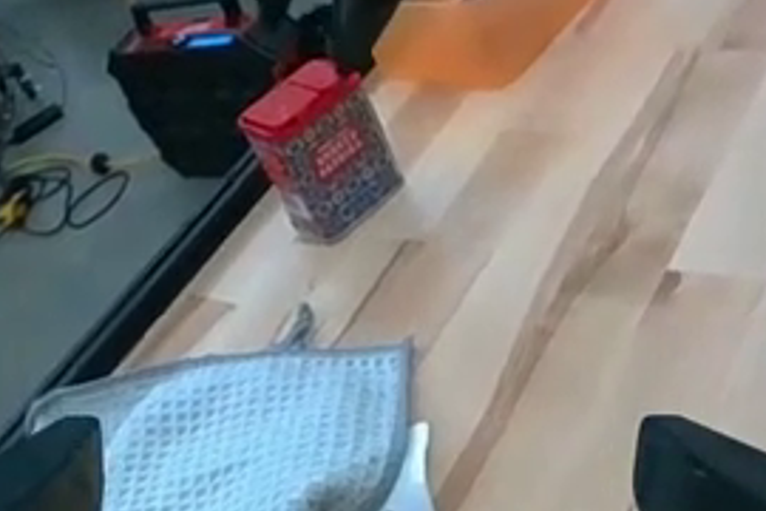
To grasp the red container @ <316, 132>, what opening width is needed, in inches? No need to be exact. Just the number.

3

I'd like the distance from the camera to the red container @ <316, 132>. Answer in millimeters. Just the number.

511

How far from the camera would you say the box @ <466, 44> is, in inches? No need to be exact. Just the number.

23

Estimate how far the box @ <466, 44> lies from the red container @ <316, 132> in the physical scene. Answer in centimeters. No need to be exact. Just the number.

14

